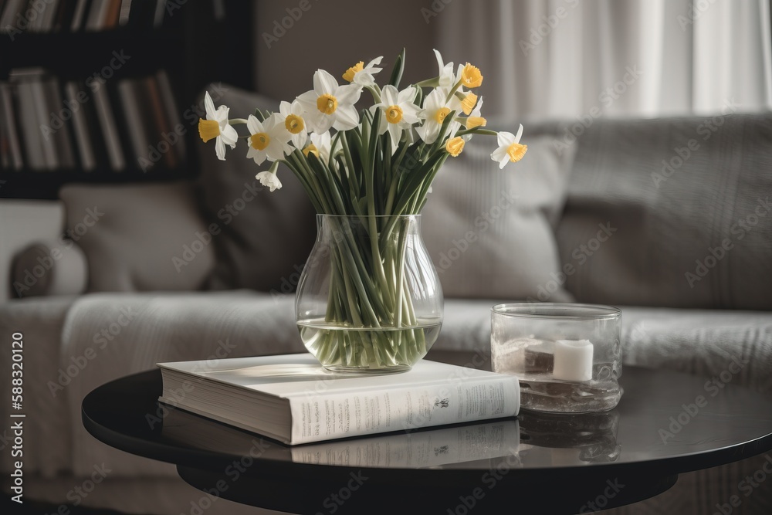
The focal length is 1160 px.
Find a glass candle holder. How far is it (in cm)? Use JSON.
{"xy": [560, 354], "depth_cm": 131.3}
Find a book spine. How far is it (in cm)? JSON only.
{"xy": [401, 408], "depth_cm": 123.6}
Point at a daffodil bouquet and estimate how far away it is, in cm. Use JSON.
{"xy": [367, 182], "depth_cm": 134.8}
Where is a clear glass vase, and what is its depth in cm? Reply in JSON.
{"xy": [369, 295], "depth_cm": 134.3}
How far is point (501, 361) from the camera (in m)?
1.38
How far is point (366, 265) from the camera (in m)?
1.35
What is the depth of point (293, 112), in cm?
131.8
